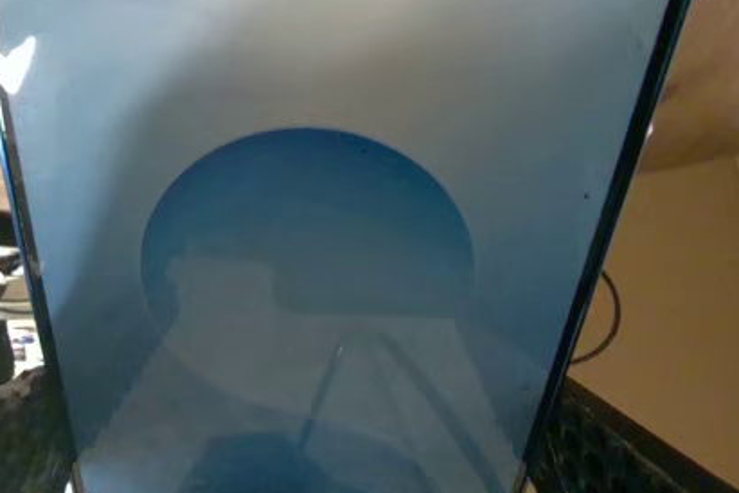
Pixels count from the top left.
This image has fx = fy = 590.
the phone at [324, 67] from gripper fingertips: 5.7 cm
